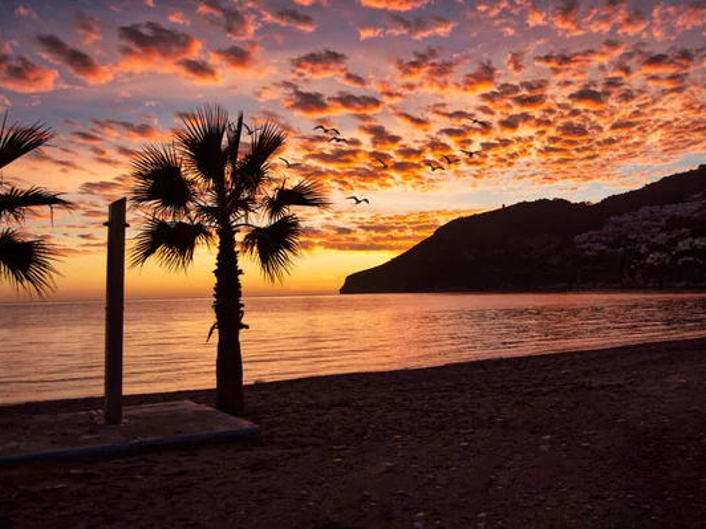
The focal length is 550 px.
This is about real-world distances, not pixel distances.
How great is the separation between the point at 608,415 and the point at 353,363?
16517 mm

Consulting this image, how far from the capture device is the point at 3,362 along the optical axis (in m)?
29.5

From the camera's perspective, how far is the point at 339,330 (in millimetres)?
51628

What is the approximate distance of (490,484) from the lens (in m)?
6.83

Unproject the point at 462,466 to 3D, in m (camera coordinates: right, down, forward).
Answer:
(1.53, 2.82, 7.67)

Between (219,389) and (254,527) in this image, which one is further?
(219,389)

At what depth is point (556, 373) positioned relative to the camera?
53.9 ft

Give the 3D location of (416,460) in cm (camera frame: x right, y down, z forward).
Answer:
(92, 286, 801)

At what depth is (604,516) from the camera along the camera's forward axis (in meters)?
5.67

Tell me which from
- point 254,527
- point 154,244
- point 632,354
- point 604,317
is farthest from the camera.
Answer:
point 604,317

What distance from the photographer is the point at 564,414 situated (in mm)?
10702

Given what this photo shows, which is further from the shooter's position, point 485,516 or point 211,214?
point 211,214

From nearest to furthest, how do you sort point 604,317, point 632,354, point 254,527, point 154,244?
point 254,527 < point 154,244 < point 632,354 < point 604,317

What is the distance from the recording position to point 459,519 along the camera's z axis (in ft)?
18.9

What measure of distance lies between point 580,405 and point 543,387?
2436mm

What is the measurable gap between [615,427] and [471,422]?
2.50 metres

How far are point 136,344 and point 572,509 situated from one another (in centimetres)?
3947

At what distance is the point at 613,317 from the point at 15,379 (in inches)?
1967

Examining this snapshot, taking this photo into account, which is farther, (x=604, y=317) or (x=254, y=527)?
(x=604, y=317)

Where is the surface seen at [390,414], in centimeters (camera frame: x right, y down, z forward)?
(80, 315, 1154)

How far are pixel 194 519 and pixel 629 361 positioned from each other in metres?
16.5

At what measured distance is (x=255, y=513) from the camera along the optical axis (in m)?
6.00

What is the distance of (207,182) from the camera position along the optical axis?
1116 cm
